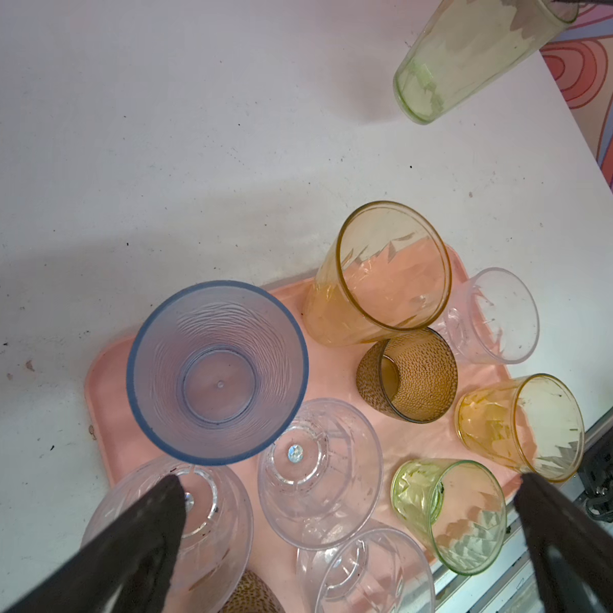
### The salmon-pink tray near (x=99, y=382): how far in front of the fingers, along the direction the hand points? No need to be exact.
0.15 metres

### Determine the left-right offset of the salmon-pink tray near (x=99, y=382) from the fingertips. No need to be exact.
left: 0.19 metres

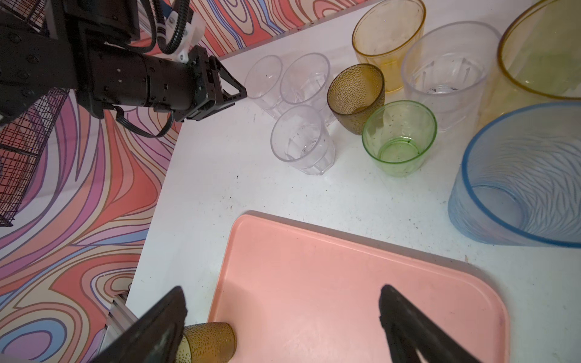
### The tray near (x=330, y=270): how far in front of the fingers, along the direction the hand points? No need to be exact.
0.15 metres

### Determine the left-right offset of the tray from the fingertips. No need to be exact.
right: 0.08 metres

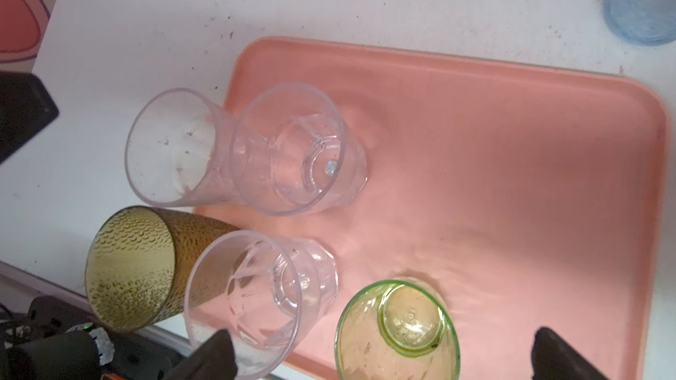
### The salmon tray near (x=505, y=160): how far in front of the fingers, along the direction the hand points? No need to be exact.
0.17 metres

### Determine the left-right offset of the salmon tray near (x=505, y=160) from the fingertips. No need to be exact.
right: 0.11 metres

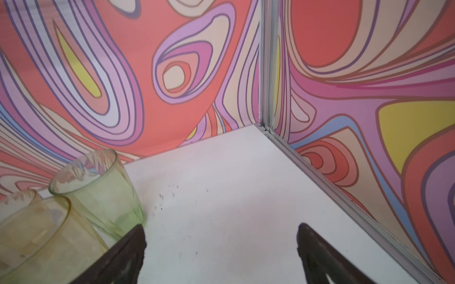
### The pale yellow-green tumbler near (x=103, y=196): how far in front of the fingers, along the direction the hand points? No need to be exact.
0.10 metres

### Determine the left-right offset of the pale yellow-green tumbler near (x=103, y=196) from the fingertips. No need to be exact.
left: 0.15 metres

